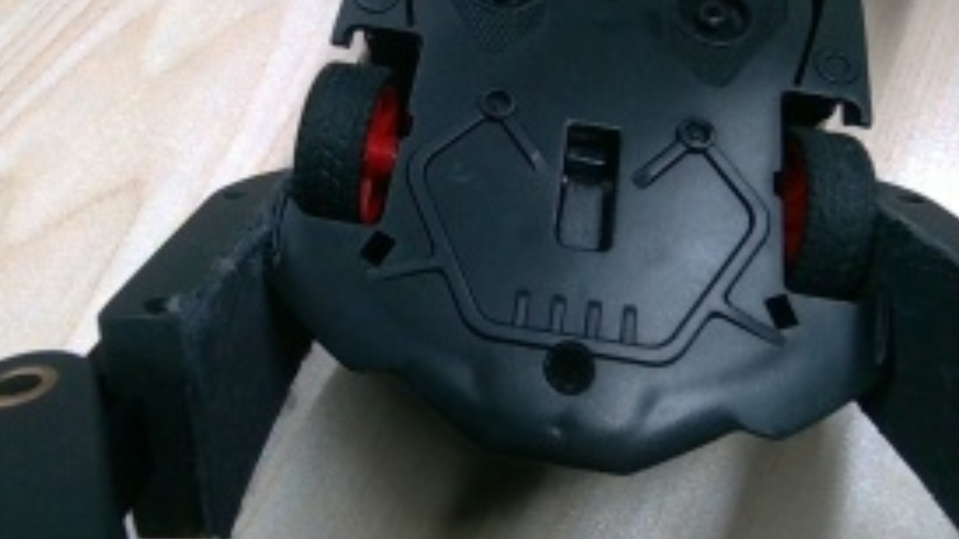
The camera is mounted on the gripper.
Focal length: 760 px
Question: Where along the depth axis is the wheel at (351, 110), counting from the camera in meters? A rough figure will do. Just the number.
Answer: 0.08

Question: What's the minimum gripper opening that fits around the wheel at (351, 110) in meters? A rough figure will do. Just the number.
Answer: 0.01

